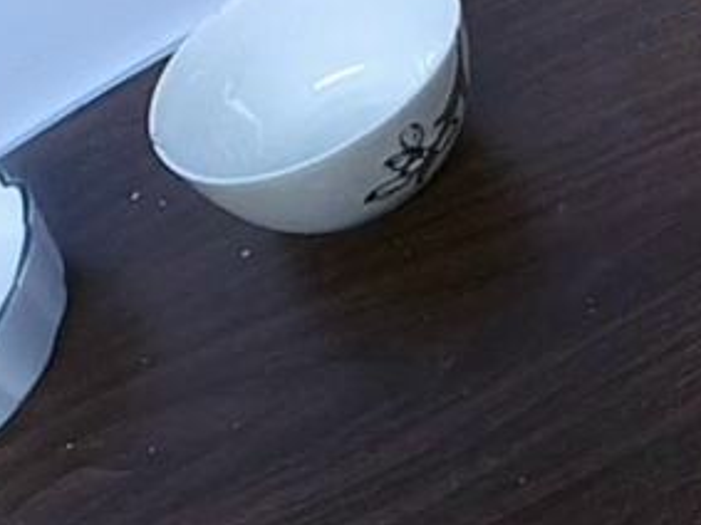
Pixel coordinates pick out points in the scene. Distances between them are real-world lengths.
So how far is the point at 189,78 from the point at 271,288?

They're about 0.087 metres apart.

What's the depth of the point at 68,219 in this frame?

Around 0.396 metres.

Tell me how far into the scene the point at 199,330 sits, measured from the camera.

Roughly 0.320 metres from the viewpoint.

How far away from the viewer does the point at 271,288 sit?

That's 0.318 metres.

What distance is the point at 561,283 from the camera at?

0.269 metres from the camera.

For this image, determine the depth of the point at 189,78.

The point at 189,78 sits about 0.314 metres away.

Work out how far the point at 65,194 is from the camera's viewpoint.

Estimated at 0.409 metres.

